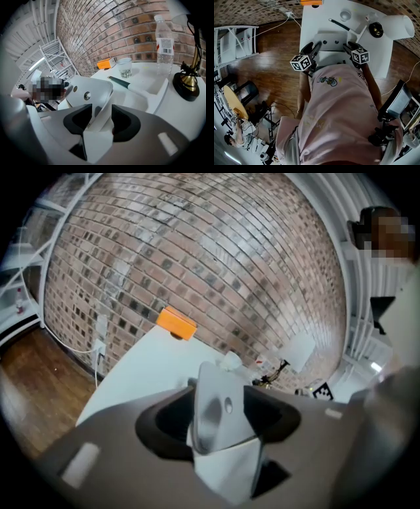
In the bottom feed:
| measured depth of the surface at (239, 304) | 449 millimeters |
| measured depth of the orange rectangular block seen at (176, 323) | 349 millimeters |
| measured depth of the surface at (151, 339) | 261 millimeters |
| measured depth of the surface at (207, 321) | 457 millimeters |
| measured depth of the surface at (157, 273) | 330 millimeters |
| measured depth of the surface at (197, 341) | 470 millimeters |
